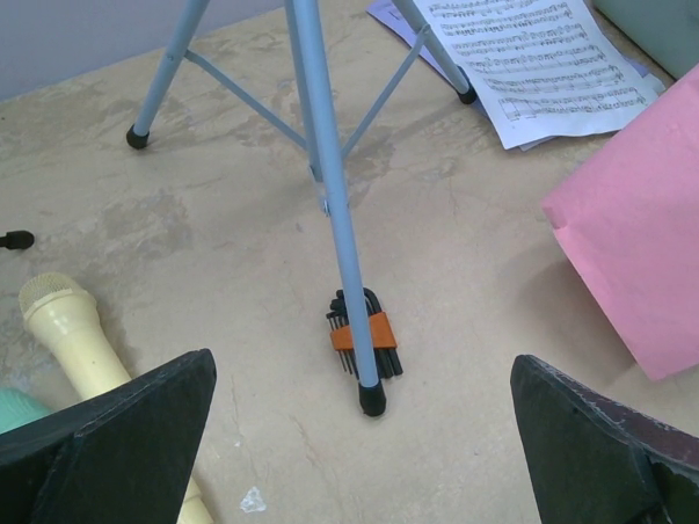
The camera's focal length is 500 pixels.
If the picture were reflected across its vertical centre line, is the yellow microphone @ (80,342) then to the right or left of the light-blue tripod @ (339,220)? Right
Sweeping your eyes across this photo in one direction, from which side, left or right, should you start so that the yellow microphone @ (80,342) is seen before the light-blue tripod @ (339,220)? Left
